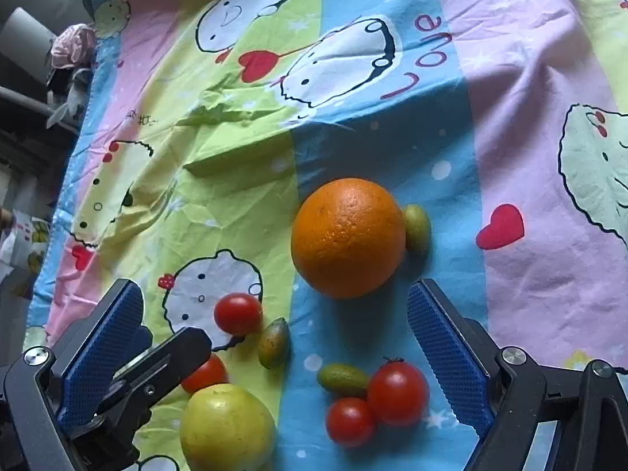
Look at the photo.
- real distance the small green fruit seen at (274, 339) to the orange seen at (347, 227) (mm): 84
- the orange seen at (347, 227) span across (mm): 60
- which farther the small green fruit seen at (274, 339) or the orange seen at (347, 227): small green fruit
